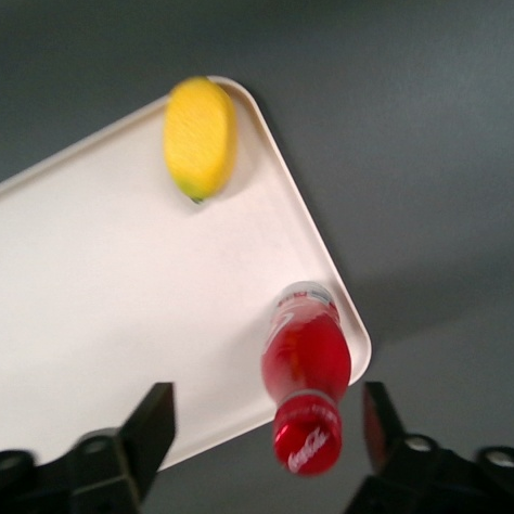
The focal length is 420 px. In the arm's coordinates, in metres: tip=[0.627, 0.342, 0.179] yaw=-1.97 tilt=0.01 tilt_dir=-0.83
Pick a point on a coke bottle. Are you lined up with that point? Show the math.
Coke bottle: pixel (306, 373)
Where the gripper would land: (274, 322)
Error right in the image ≈ 0.016 m
Error up in the image ≈ -0.007 m
Image right, in the arm's axes = (cos(yaw), sin(yaw)) = (cos(-1.97), sin(-1.97)) = (-0.389, -0.921)
Image up, in the arm's axes = (-sin(yaw), cos(yaw)) = (0.921, -0.389)
Move = error right · image right + error up · image up = 0.016 · (-0.389, -0.921) + (-0.007) · (0.921, -0.389) = (-0.013, -0.012) m
Goal = tip + move = (0.627, 0.342) + (-0.013, -0.012) = (0.614, 0.330) m
Distance to move = √((-0.013)² + (-0.012)²) = 0.018 m
Lined up (within 0.02 m)? 0.018 < 0.02, so yes
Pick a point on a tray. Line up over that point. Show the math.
Tray: pixel (78, 320)
Where the gripper would land: (274, 322)
Error right in the image ≈ -0.168 m
Error up in the image ≈ -0.021 m
Image right, in the arm's axes = (cos(yaw), sin(yaw)) = (cos(-1.97), sin(-1.97)) = (-0.389, -0.921)
Image up, in the arm's axes = (-sin(yaw), cos(yaw)) = (0.921, -0.389)
Move = error right · image right + error up · image up = -0.168 · (-0.389, -0.921) + (-0.021) · (0.921, -0.389) = (0.046, 0.163) m
Goal = tip + move = (0.627, 0.342) + (0.046, 0.163) = (0.673, 0.505) m
Distance to move = √(0.046² + 0.163²) = 0.169 m
Lined up already (within 0.02 m)? 0.169 ≥ 0.02, so no
